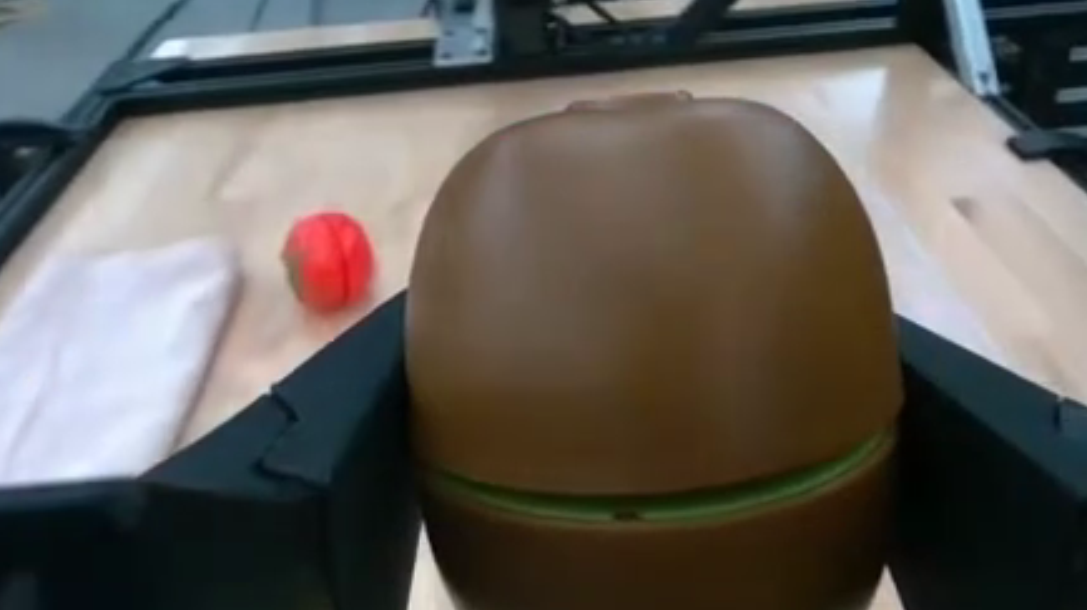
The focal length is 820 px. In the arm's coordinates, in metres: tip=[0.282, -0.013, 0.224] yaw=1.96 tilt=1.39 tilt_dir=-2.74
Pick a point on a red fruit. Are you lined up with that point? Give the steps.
Red fruit: at (327, 254)
Spot straight below the gripper: below the image
Error right in the image ≈ -0.163 m
Error up in the image ≈ 0.288 m
Image right, in the arm's axes = (cos(yaw), sin(yaw)) = (cos(1.96), sin(1.96)) = (-0.379, 0.925)
Image up, in the arm's axes = (-sin(yaw), cos(yaw)) = (-0.925, -0.379)
Move = error right × image right + error up × image up = -0.163 × (-0.379, 0.925) + 0.288 × (-0.925, -0.379) = (-0.205, -0.260) m
Goal = tip + move = (0.282, -0.013) + (-0.205, -0.260) = (0.077, -0.273) m
Length of the move = √((-0.205)² + (-0.260)²) = 0.331 m
Lined up (within 0.02 m)? 0.331 ≥ 0.02, so no
